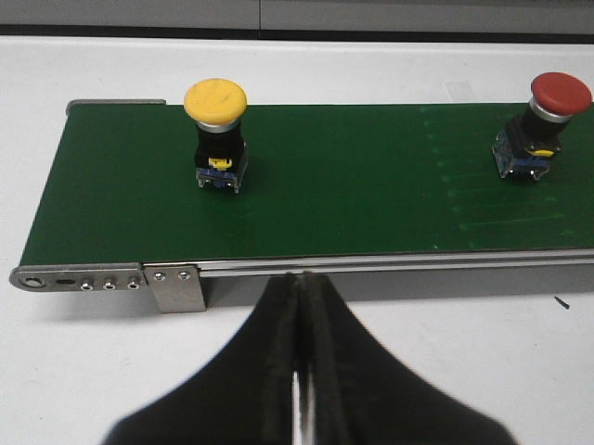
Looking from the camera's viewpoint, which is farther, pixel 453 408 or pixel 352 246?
pixel 352 246

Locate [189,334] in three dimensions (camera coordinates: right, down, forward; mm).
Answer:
(-79, 97, 333)

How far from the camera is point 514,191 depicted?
13.38 inches

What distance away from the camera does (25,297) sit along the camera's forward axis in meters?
0.343

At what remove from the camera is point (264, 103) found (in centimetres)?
48.6

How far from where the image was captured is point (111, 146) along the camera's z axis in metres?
0.347

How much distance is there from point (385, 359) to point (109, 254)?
9.92 inches

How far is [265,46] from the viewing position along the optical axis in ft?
1.781

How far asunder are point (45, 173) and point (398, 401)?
42.8 cm

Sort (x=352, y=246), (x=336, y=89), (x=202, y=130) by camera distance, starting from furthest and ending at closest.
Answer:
(x=336, y=89), (x=352, y=246), (x=202, y=130)

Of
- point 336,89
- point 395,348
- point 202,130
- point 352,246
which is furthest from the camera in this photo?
point 336,89

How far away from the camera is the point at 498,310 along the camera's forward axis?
358 mm

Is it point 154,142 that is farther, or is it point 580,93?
point 154,142

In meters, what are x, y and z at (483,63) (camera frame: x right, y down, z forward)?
(0.221, -0.165, 0.547)

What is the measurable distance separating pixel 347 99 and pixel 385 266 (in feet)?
0.797

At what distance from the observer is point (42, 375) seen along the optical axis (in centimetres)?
31.0

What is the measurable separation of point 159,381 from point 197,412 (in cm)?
28.0

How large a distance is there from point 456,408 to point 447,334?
30.3cm

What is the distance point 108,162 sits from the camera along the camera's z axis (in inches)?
13.30

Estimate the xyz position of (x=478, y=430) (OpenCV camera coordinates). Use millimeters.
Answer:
(23, 29, 58)

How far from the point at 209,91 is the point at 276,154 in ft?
0.291

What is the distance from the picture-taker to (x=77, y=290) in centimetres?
29.8

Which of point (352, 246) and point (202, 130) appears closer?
point (202, 130)
